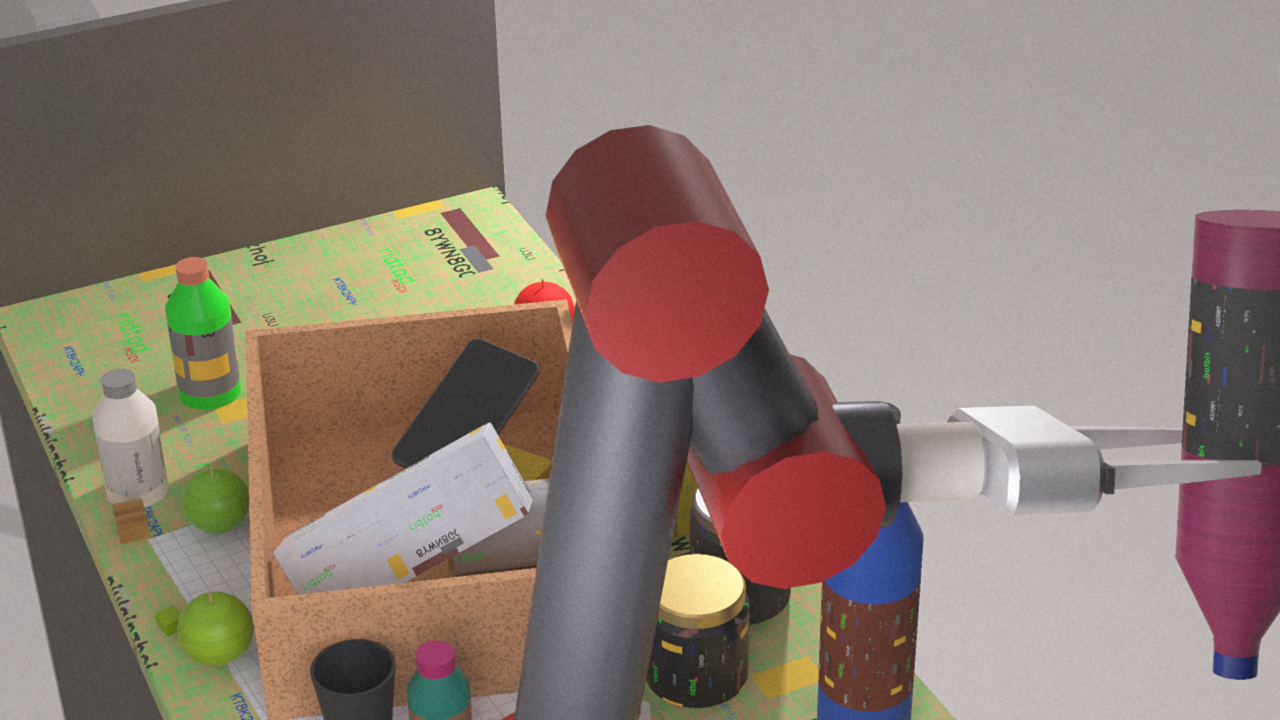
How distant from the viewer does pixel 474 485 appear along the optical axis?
1857mm

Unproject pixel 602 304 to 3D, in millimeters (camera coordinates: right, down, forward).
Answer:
(-21, -31, 1256)

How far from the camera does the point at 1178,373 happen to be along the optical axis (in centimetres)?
388.0

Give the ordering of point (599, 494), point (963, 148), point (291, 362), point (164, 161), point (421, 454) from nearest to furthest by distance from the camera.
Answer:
1. point (599, 494)
2. point (421, 454)
3. point (291, 362)
4. point (164, 161)
5. point (963, 148)

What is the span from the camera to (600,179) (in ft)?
4.250

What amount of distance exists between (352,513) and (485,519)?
0.110 m

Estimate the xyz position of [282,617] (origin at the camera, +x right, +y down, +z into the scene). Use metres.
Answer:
(-0.281, 0.202, 1.776)

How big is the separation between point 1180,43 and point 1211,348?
3611 millimetres

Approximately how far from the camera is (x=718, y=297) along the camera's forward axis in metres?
1.271

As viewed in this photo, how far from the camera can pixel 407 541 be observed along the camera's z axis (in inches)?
73.41

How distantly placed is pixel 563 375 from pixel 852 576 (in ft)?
1.644

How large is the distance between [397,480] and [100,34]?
2.163ft

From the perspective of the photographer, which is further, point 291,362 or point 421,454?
point 291,362

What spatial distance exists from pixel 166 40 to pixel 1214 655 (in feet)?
4.147

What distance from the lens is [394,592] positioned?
178.0 cm

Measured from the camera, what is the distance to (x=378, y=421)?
216.1cm

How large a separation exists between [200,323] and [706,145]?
2.522m

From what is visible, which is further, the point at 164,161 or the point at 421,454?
the point at 164,161

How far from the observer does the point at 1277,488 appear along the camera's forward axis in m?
1.468

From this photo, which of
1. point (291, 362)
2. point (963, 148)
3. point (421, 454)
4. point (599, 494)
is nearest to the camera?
point (599, 494)

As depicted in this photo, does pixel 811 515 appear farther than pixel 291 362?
No

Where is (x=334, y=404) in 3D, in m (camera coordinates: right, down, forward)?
(-0.289, 0.042, 2.142)

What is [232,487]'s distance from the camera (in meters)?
2.013
